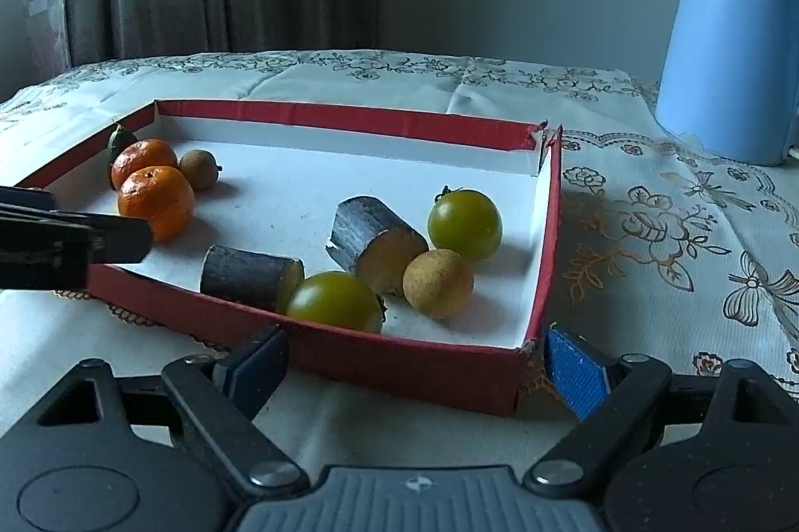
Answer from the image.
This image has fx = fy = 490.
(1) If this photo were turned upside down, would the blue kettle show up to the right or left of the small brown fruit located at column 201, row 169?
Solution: left
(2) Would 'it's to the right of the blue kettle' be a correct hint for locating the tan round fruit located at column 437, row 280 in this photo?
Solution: no
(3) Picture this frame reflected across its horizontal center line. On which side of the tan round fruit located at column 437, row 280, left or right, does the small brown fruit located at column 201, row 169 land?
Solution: left
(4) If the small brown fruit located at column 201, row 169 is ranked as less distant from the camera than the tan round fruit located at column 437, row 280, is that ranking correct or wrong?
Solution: wrong
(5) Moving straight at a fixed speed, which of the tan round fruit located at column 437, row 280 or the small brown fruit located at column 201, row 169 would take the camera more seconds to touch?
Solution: the small brown fruit
